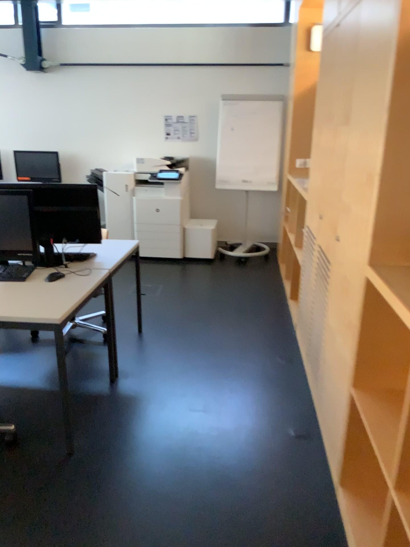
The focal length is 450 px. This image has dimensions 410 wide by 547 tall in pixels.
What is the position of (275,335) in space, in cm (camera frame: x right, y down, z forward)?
(55, 53, 352)

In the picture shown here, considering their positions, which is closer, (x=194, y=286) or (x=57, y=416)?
(x=57, y=416)

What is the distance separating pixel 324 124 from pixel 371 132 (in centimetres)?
115

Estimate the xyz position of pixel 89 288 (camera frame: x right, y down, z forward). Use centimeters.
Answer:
(-60, 11, 235)

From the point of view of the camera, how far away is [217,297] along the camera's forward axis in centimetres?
430

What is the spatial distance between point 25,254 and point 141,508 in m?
1.48

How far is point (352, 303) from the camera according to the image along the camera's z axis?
6.39 feet

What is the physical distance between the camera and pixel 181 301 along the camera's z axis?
4168 millimetres

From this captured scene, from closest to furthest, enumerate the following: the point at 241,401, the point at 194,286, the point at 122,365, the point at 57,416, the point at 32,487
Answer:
the point at 32,487 → the point at 57,416 → the point at 241,401 → the point at 122,365 → the point at 194,286

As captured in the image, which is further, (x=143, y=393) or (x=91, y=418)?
(x=143, y=393)

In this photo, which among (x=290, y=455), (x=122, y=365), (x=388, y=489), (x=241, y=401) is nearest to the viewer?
(x=388, y=489)

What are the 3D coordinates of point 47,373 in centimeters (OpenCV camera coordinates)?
(-99, 67, 286)

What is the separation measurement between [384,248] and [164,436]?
1.47 meters

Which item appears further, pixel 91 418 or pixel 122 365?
pixel 122 365

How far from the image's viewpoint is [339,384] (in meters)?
2.01

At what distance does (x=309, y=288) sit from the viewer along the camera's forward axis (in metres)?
3.09

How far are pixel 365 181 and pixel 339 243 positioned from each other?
0.47 m

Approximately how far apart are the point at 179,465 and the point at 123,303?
218 centimetres

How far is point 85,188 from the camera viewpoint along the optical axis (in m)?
2.75

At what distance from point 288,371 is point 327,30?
2.13 metres

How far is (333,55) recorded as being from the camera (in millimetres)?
2477

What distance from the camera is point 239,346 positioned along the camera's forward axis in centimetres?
333

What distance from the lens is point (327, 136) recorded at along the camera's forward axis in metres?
2.66
